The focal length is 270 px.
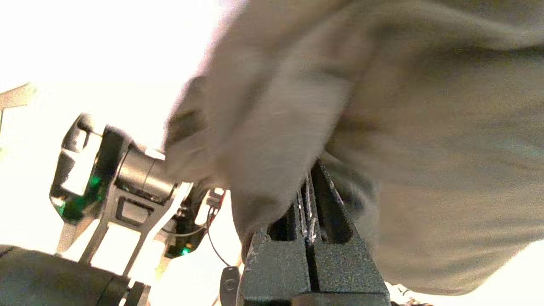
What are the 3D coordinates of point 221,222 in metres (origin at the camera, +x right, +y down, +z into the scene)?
(-0.109, 0.149, 0.597)

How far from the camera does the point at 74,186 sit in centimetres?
58.8

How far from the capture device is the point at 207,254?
25.33 inches

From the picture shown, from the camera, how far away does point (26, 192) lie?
54.7cm

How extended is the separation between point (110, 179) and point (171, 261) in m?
0.243

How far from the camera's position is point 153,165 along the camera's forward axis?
1.909 ft

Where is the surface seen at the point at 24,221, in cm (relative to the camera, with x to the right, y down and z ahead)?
(-53.2, 14.5, 58.3)

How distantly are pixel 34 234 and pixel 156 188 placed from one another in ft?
0.972

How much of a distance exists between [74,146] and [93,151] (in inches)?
1.33

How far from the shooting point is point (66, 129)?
1.584 feet

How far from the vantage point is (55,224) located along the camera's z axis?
1.955ft

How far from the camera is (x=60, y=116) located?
18.59 inches

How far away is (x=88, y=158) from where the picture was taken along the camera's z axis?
0.556m

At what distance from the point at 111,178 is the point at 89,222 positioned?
0.503ft

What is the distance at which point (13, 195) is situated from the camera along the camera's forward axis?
0.550 metres

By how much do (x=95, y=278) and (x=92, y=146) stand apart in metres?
0.326

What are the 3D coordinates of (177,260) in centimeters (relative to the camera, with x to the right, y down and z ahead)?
(-22.7, 25.7, 65.8)

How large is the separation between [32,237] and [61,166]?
0.708ft
